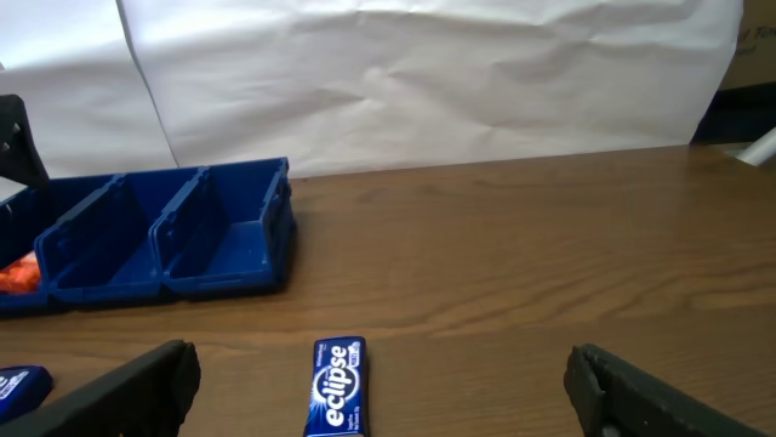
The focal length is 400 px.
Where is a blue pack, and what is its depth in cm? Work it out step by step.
Location: (337, 416)
Endpoints: (312, 386), (367, 385)
Size in the image = sqrt((367 - 312)**2 + (386 - 385)**2) = 55 px
Actual size ~ 3.6 cm
Depth = focal length * actual size / size in the image = 400 * 3.6 / 55 = 26.2 cm
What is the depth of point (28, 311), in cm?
37.5
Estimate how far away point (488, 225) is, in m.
0.462
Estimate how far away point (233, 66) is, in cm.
51.4
